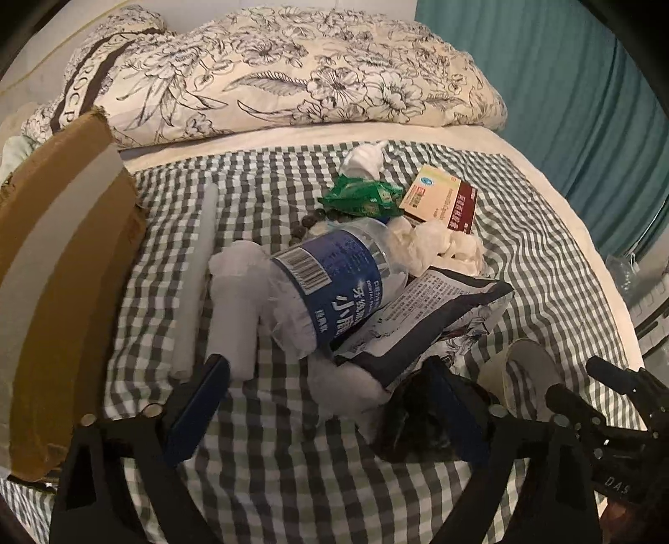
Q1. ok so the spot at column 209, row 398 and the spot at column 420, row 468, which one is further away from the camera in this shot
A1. The spot at column 420, row 468 is more distant.

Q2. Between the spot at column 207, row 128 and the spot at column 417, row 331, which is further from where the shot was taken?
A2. The more distant is the spot at column 207, row 128.

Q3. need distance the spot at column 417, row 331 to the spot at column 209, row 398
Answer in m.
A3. Looks like 0.095 m.

